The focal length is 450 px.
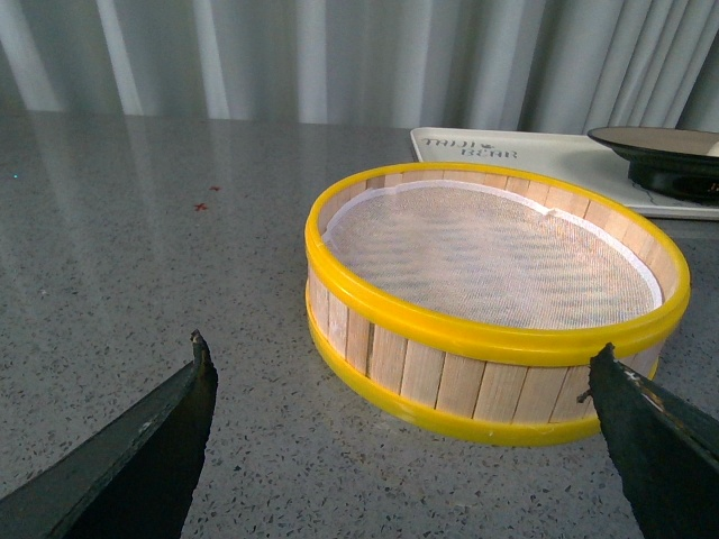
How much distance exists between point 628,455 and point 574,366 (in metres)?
0.11

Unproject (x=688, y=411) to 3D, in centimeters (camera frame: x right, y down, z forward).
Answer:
(5.8, 2.4, 7.8)

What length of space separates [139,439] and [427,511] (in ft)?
0.48

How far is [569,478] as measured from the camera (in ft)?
0.65

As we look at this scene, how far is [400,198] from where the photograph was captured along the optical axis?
353 millimetres

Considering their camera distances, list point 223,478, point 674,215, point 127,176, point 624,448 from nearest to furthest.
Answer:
1. point 624,448
2. point 223,478
3. point 674,215
4. point 127,176

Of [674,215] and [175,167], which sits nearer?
[674,215]

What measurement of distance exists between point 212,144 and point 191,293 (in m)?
0.37

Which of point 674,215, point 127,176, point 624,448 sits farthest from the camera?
point 127,176

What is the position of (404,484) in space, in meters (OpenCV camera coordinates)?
(0.020, 0.089, 0.192)

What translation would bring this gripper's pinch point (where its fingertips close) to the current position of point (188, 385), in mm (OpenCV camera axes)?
(-41, -1, -18)

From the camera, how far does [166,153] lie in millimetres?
567

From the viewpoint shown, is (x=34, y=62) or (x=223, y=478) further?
(x=34, y=62)

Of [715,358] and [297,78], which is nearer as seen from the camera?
[715,358]

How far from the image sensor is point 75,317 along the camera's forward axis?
278 millimetres

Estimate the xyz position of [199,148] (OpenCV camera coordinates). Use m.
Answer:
(-0.210, -0.168, 0.588)

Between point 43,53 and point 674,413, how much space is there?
863mm

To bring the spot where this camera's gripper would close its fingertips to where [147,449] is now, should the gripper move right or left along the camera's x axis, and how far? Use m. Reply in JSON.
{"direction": "left", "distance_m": 0.043}

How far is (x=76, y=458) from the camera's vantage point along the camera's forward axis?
0.07m

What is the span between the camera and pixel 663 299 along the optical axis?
240mm

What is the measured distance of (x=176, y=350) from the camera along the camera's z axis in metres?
0.26

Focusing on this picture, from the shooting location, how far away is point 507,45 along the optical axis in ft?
2.09

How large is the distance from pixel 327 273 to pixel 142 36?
0.63m

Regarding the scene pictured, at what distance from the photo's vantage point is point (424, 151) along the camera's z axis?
62.3 centimetres

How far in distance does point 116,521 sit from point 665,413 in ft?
0.30

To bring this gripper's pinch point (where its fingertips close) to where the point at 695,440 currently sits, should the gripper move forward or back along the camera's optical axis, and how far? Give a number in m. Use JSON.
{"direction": "back", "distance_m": 0.030}

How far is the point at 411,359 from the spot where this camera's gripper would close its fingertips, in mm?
101
